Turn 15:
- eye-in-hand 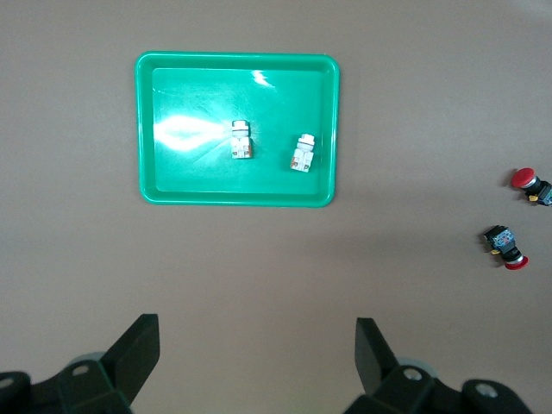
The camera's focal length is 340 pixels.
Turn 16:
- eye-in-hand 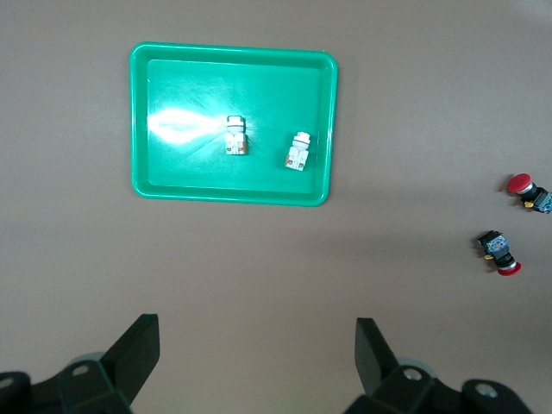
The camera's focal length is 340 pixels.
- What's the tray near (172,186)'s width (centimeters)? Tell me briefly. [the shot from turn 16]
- Maybe 33.9 cm.
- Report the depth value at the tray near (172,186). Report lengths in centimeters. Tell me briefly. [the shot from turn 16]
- 59.3 cm.
